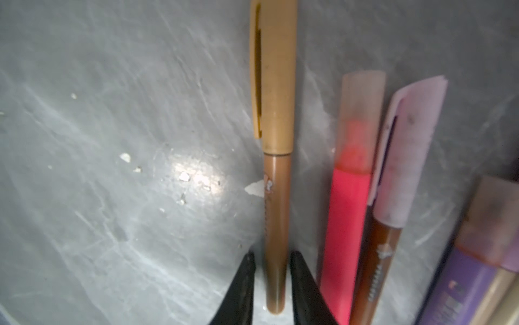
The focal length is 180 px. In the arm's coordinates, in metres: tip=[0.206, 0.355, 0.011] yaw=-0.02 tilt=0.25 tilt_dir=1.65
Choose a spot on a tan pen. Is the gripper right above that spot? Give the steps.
Tan pen: at (276, 225)
Spot straight below the gripper: (269, 260)
Error right in the image ≈ 0.003 m
Error up in the image ≈ 0.025 m
Image right, in the arm's axes = (cos(yaw), sin(yaw)) = (cos(-0.02), sin(-0.02)) = (1.000, -0.020)
Image up, in the arm's axes = (-sin(yaw), cos(yaw)) = (0.020, 1.000)
Move = error right × image right + error up × image up = 0.003 × (1.000, -0.020) + 0.025 × (0.020, 1.000) = (0.004, 0.025) m
Target = tip + move = (0.206, 0.355) + (0.004, 0.025) = (0.210, 0.380) m
Distance to move = √(0.004² + 0.025²) = 0.025 m
Lined up (within 0.02 m)? 0.025 ≥ 0.02, so no
